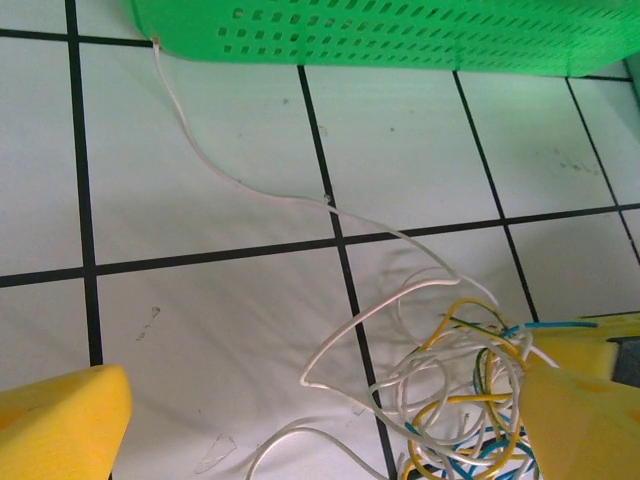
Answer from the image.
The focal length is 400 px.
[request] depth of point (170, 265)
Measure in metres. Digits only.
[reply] 0.151
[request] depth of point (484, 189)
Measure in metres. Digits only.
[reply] 0.217
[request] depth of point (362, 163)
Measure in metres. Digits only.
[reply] 0.194
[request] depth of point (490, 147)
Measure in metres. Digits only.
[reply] 0.228
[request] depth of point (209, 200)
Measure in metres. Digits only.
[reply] 0.163
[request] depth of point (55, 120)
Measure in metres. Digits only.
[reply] 0.151
